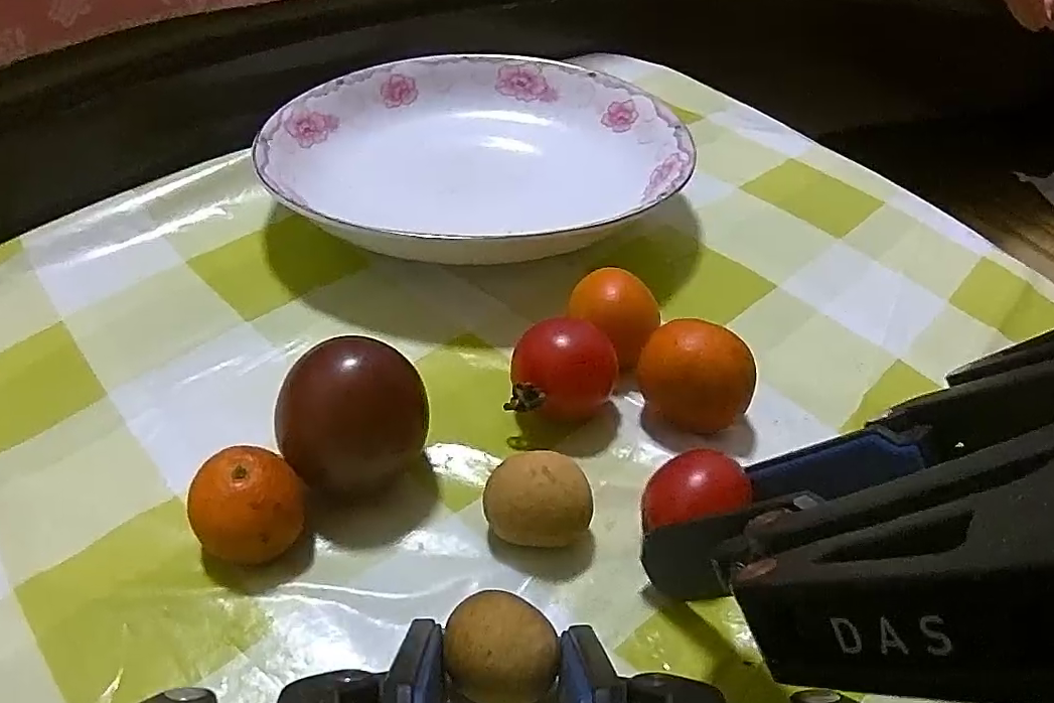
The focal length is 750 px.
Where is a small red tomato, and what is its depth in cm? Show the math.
Location: (564, 362)
Endpoints: (513, 358), (615, 379)
Span in the image = sqrt((615 - 513)**2 + (379 - 358)**2) = 104 px
Actual span ~ 3.0 cm
Depth = focal length * actual span / span in the image = 750 * 3.0 / 104 = 21.6 cm
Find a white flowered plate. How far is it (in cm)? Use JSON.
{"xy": [441, 156], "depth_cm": 31.7}
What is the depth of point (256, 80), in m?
0.32
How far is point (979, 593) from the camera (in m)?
0.07
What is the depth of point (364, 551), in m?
0.19
